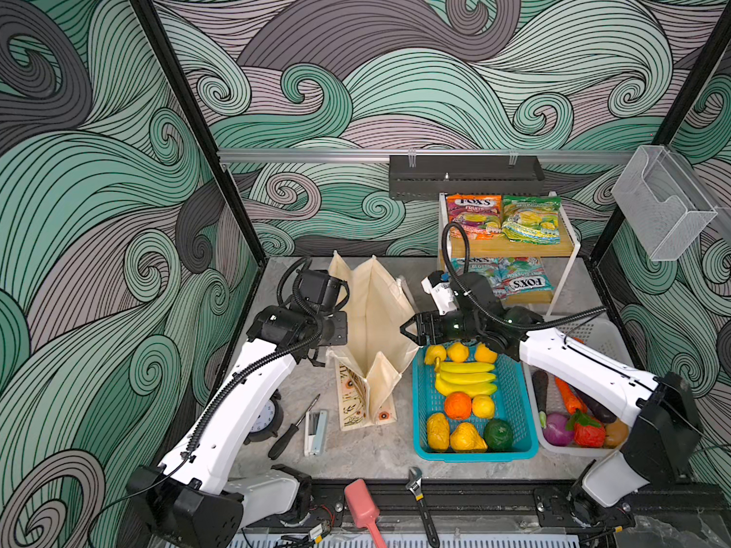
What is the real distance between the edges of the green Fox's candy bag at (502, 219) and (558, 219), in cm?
12.1
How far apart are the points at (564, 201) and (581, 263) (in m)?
0.246
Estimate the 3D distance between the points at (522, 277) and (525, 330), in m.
0.391
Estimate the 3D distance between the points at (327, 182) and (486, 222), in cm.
51.8
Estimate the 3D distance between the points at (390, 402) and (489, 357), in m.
0.283
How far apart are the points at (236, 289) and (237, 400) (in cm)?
77.4
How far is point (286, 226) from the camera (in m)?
1.178
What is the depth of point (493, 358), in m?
0.936
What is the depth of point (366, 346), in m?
0.998
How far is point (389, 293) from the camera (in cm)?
83.9
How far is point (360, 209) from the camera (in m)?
1.134
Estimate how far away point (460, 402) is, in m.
0.837
